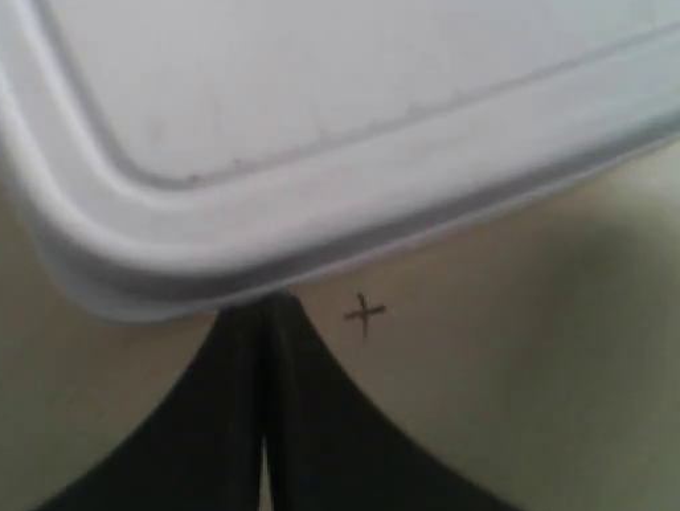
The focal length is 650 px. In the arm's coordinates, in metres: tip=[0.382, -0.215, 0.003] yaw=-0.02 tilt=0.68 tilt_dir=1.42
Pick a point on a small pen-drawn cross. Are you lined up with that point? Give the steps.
Small pen-drawn cross: pixel (365, 311)
Spot straight below the gripper: (249, 350)
Error right in the picture ≈ 0.026 m
Error up in the picture ≈ 0.009 m
Picture right, in the arm's axes = (cos(yaw), sin(yaw)) = (cos(-0.02), sin(-0.02)) = (1.000, -0.020)
Picture up, in the arm's axes = (-sin(yaw), cos(yaw)) = (0.020, 1.000)
Move = error right · picture right + error up · picture up = 0.026 · (1.000, -0.020) + 0.009 · (0.020, 1.000) = (0.026, 0.008) m
Goal = tip + move = (0.382, -0.215) + (0.026, 0.008) = (0.408, -0.207) m
Length of the move = √(0.026² + 0.008²) = 0.027 m
Lined up (within 0.02 m)? 0.027 ≥ 0.02, so no
